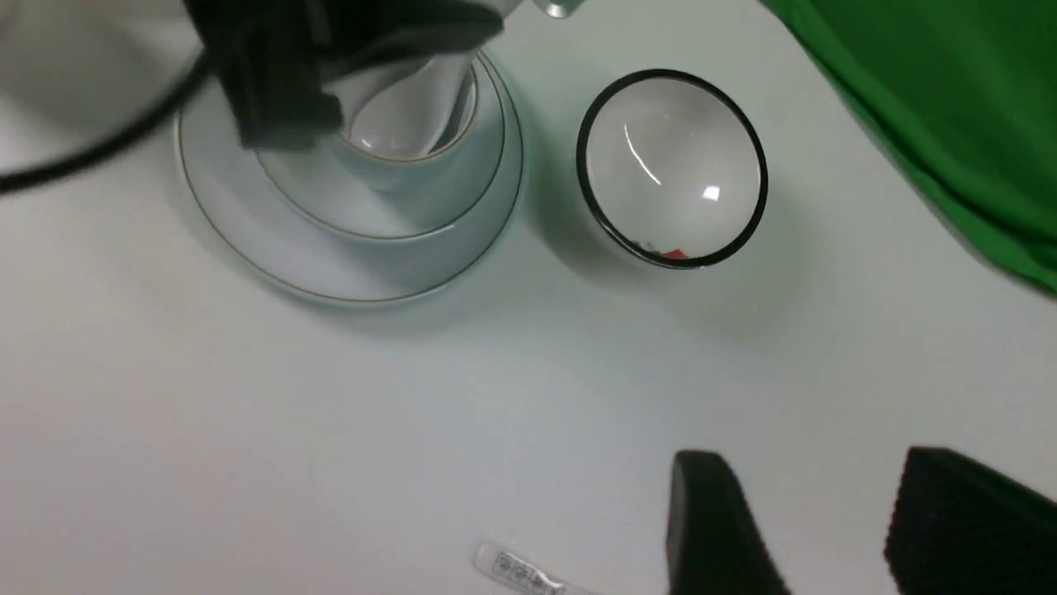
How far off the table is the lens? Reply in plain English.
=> It's 40.4 cm up.
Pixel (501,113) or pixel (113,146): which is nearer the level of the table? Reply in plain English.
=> Pixel (113,146) is lower.
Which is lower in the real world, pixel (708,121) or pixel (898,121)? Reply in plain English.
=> Pixel (898,121) is lower.
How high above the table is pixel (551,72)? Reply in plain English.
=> Its height is 0.0 cm.
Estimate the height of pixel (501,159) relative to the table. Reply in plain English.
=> Its height is 2.1 cm.
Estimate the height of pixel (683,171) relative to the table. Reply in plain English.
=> Its height is 2.7 cm.
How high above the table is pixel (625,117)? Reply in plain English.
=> It's 3.9 cm up.
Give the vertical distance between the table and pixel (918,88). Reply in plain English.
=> It's 4.0 cm up.
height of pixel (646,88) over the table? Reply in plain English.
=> It's 5.0 cm up.
